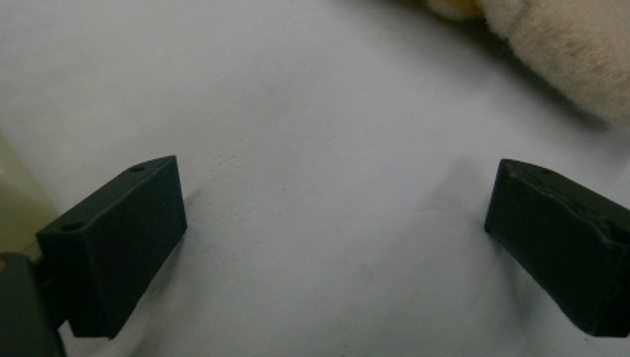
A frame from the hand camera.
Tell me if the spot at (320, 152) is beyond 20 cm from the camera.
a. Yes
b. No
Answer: b.
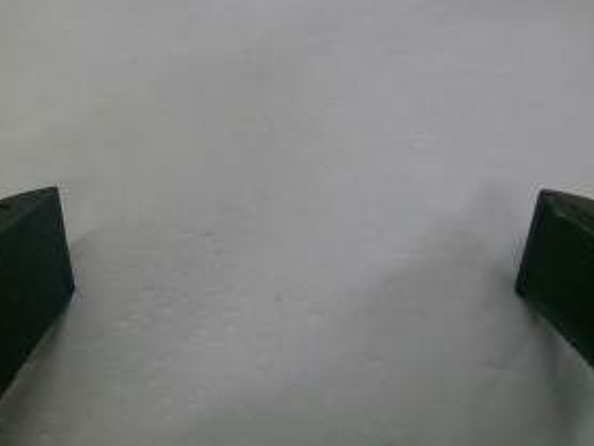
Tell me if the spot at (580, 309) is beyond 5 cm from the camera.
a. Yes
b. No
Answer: a.
